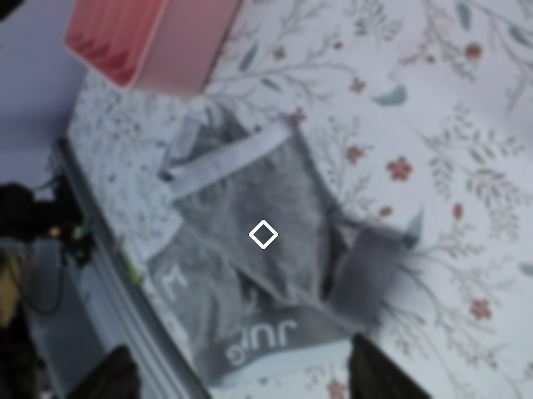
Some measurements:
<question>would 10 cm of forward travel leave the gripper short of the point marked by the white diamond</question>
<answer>Yes</answer>
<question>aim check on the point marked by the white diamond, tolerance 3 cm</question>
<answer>No</answer>
